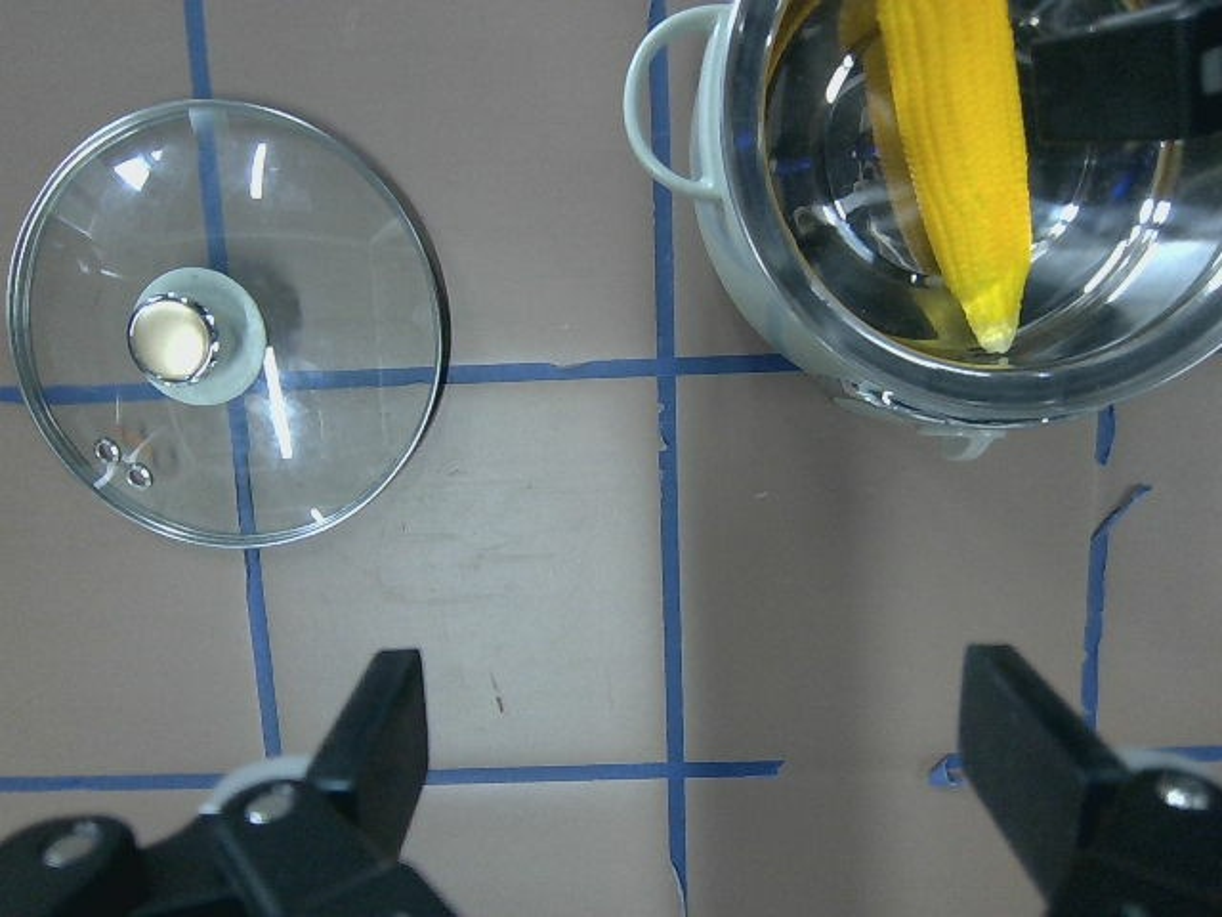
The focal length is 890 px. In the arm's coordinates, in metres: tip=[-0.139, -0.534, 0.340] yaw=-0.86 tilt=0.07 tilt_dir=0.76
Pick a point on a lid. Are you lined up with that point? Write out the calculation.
Lid: pixel (226, 295)
Spot straight below the gripper: (663, 440)
Gap right in the picture ≈ -0.217 m
Gap up in the picture ≈ 0.081 m
Picture right, in the arm's axes = (cos(yaw), sin(yaw)) = (cos(-0.86), sin(-0.86)) = (0.652, -0.758)
Picture up, in the arm's axes = (-sin(yaw), cos(yaw)) = (0.758, 0.652)
Move = gap right * picture right + gap up * picture up = -0.217 * (0.652, -0.758) + 0.081 * (0.758, 0.652) = (-0.080, 0.217) m
Target = tip + move = (-0.139, -0.534) + (-0.080, 0.217) = (-0.219, -0.317) m
Length of the move = sqrt((-0.080)^2 + 0.217^2) = 0.231 m
Lined up (within 0.02 m)? 0.231 >= 0.02, so no
